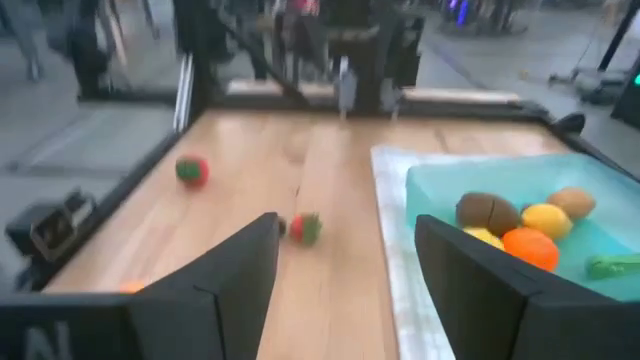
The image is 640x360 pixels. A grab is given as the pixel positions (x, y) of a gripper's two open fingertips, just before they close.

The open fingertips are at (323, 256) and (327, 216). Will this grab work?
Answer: No

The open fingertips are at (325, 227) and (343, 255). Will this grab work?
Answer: No

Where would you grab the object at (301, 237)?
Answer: [[286, 251], [330, 218]]

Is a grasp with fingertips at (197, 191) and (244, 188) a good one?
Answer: No

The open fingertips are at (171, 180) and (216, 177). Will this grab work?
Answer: Yes

